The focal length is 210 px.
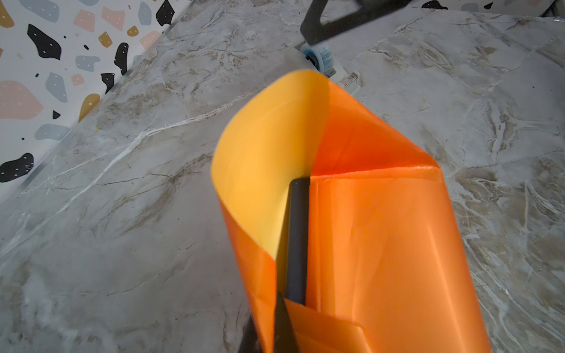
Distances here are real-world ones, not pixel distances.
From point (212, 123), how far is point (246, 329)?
0.294 meters

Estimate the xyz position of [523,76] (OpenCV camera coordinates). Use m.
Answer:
(0.354, -0.138, 0.337)

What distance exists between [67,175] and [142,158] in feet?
0.346

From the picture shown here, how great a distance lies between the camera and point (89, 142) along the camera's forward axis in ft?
1.024

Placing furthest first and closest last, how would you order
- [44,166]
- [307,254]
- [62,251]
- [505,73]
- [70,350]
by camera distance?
[505,73]
[44,166]
[62,251]
[70,350]
[307,254]

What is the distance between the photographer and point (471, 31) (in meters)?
0.394

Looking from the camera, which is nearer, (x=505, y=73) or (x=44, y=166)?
(x=44, y=166)

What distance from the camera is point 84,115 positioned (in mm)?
369

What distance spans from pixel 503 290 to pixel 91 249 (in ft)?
1.403

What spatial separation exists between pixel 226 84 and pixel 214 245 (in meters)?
0.251

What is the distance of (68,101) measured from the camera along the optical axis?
13.58 inches

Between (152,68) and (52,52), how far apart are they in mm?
134

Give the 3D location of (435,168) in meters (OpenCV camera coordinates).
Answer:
(0.093, -0.005, 0.135)

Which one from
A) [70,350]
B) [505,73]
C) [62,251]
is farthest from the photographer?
[505,73]

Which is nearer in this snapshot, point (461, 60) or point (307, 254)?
point (307, 254)

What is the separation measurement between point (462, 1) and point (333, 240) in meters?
0.582

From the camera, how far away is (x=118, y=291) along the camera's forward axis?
8.36 inches

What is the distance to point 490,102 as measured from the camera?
31.5cm

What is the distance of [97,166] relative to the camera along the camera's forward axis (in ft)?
0.954

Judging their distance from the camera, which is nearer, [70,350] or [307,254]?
[307,254]

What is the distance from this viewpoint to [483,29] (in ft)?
1.301

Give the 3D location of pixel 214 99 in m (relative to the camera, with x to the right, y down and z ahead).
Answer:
(-0.111, -0.115, 0.343)

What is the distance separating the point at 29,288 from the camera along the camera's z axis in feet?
0.708
